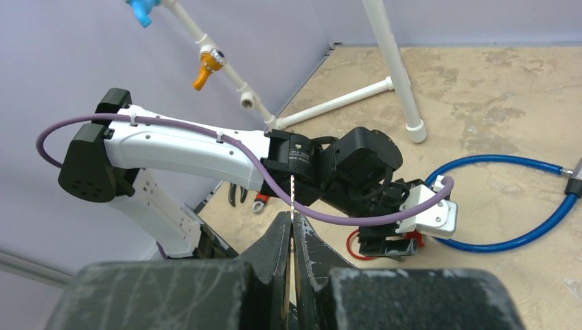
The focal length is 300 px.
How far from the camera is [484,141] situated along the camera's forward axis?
54.7 centimetres

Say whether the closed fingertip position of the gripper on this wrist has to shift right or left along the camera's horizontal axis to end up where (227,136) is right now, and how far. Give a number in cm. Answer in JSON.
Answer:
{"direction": "left", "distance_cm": 7.9}

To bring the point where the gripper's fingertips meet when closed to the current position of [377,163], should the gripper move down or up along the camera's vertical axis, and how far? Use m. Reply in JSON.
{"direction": "up", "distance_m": 0.033}

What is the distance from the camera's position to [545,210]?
0.44 meters

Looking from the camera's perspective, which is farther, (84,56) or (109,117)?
(84,56)

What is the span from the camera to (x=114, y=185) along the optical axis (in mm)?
365

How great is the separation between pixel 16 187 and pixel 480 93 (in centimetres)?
98.7

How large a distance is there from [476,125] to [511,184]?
0.14 metres

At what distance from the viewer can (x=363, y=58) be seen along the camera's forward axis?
34.94 inches

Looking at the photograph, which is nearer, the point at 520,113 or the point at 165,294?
the point at 165,294

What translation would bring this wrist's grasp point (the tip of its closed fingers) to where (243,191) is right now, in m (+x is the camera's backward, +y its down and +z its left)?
(-0.634, 0.032, 0.136)

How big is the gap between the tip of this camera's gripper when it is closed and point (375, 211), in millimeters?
262

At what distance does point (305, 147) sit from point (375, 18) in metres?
0.22

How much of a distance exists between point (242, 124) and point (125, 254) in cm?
49.4

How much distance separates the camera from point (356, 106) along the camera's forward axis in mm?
774

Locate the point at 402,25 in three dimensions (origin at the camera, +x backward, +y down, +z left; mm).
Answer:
(-819, -396, -293)

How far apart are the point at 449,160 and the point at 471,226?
0.453 feet

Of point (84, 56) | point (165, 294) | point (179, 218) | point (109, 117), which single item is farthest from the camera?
point (84, 56)

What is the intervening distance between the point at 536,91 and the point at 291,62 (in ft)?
2.20

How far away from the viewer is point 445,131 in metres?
0.60

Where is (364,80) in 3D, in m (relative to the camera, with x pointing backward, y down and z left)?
(-0.823, -0.244, -0.187)

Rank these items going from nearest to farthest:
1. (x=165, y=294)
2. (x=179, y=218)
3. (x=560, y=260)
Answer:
(x=165, y=294) → (x=560, y=260) → (x=179, y=218)

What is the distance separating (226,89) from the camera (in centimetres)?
86.7

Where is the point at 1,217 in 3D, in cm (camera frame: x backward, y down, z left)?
(-61.6, 10.1, 61.6)

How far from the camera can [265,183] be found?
361 millimetres

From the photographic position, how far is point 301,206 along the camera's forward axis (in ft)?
1.05

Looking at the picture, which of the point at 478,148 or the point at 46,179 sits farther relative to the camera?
the point at 46,179
